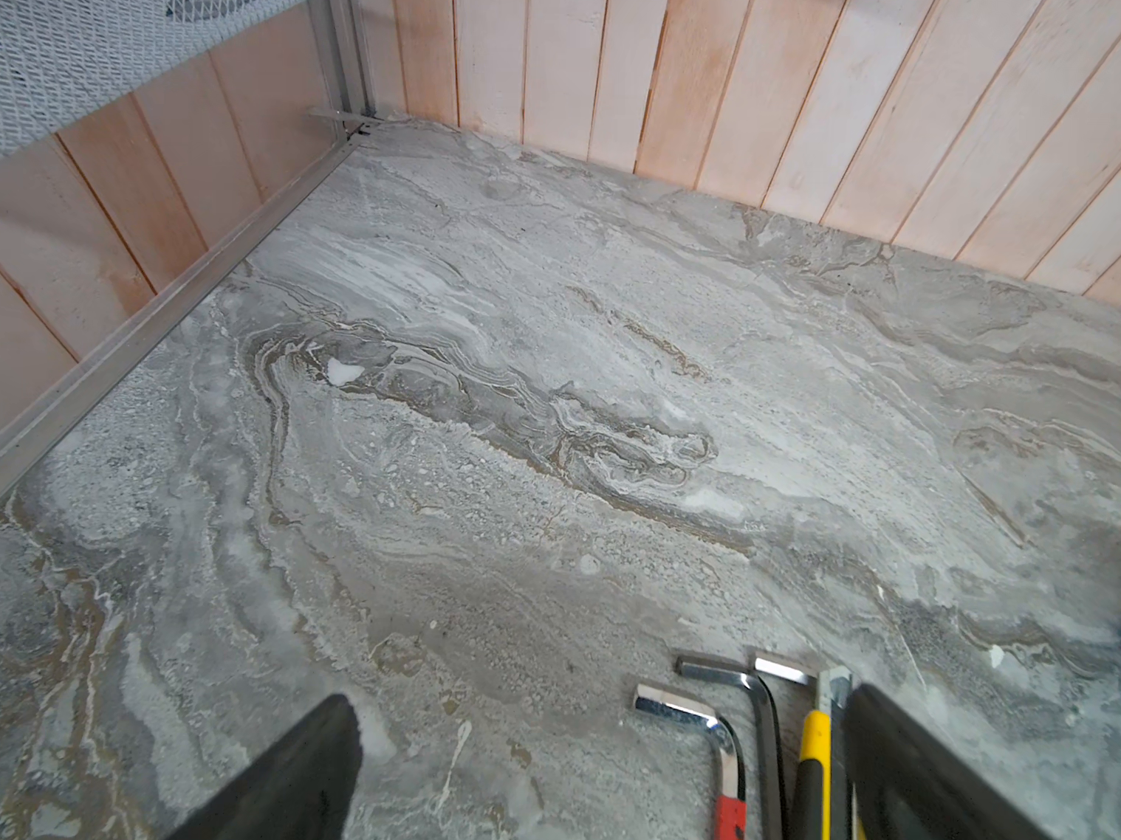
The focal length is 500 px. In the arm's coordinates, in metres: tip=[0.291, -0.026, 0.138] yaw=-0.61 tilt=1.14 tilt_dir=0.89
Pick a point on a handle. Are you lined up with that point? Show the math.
Handle: at (729, 818)
Where the gripper would land, going straight down: (546, 793)
Error right in the image ~ 0.072 m
Error up in the image ~ -0.008 m
Image right, in the arm's axes = (cos(yaw), sin(yaw)) = (cos(-0.61), sin(-0.61)) = (0.820, -0.573)
Image up, in the arm's axes = (-sin(yaw), cos(yaw)) = (0.573, 0.820)
Move = error right * image right + error up * image up = 0.072 * (0.820, -0.573) + (-0.008) * (0.573, 0.820) = (0.054, -0.048) m
New position = tip + move = (0.291, -0.026) + (0.054, -0.048) = (0.345, -0.074) m
Distance to move = sqrt(0.054**2 + (-0.048)**2) = 0.072 m
Lined up (within 0.02 m)? 0.072 >= 0.02, so no
